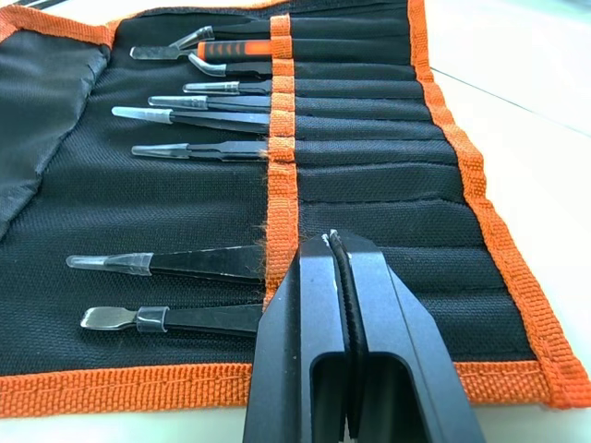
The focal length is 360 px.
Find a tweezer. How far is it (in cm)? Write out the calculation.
Pixel: (238, 263)
Endpoints: (67, 264), (262, 264)
Size in the image = 262 - 67 = 195 px
True size ≈ 6.0 cm
Distance from the camera = focal length · true size / size in the image = 360 · 6.0 / 195 = 11.1 cm
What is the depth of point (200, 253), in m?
0.109
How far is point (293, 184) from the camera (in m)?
0.127
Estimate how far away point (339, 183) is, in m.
0.128
